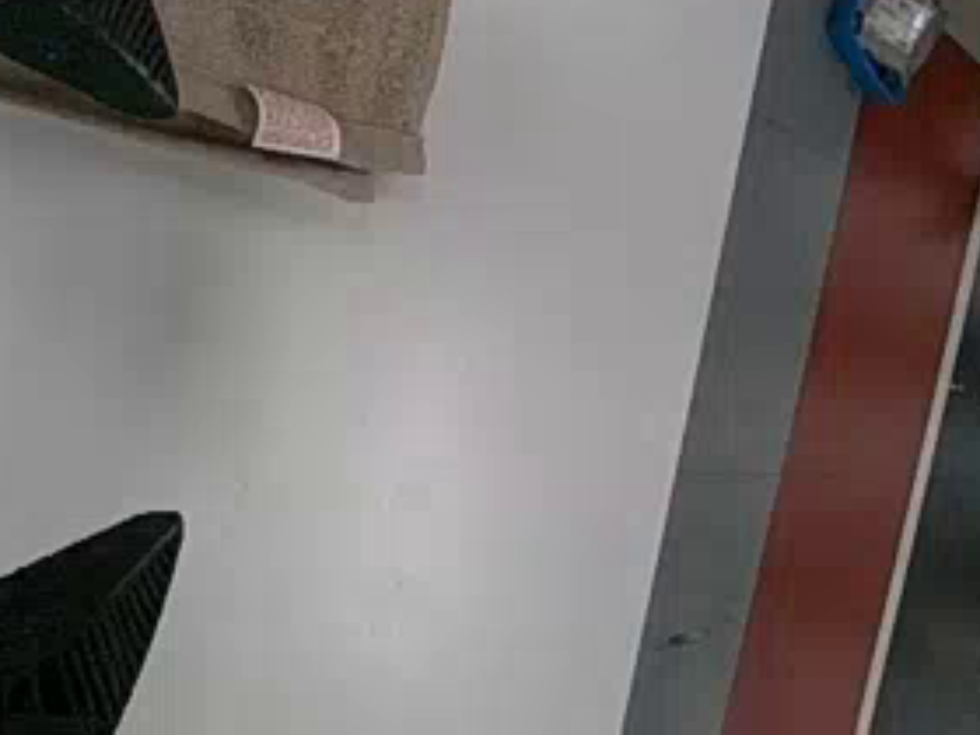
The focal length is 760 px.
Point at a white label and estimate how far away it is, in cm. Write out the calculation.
Location: (299, 131)
Endpoints: (262, 118), (341, 134)
Apparent size = √((341 - 262)² + (134 - 118)²) = 81 px
Real size ≈ 2.5 cm
Depth = focal length · real size / apparent size = 760 · 2.5 / 81 = 23.5 cm
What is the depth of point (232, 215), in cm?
24.1
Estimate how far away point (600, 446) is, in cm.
35.9
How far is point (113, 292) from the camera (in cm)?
22.4
